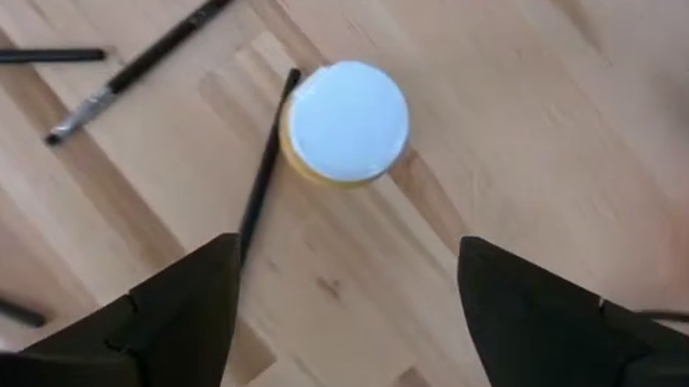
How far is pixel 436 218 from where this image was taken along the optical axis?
210 mm

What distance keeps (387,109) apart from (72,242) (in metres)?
0.161

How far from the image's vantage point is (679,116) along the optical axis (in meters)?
0.216

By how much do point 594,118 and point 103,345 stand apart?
213 mm

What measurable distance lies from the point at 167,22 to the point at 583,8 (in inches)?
7.05

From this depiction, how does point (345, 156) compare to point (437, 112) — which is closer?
point (345, 156)

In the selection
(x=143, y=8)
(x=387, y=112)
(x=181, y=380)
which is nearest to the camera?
(x=181, y=380)

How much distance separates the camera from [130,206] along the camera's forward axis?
19.9 cm

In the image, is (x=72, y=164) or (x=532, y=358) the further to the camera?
(x=72, y=164)

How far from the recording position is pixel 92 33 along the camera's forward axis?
194mm

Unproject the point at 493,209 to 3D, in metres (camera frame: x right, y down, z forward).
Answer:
(0.064, 0.007, 0.211)

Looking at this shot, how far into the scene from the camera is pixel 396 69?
205 mm

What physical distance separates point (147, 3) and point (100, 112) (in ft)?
0.167

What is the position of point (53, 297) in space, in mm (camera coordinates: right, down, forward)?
(-126, 45, 198)

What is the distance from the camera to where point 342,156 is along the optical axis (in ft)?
0.350

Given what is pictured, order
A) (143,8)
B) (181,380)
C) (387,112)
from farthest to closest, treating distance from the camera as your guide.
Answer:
(143,8) > (387,112) > (181,380)

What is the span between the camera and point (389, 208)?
20.8 centimetres

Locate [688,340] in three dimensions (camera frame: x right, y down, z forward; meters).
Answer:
(0.046, 0.020, 0.067)

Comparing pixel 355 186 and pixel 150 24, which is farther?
pixel 150 24

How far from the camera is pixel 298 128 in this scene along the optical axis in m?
0.106

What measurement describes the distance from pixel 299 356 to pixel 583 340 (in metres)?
0.158

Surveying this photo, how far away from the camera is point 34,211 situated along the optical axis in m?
0.196

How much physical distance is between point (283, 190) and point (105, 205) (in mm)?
77
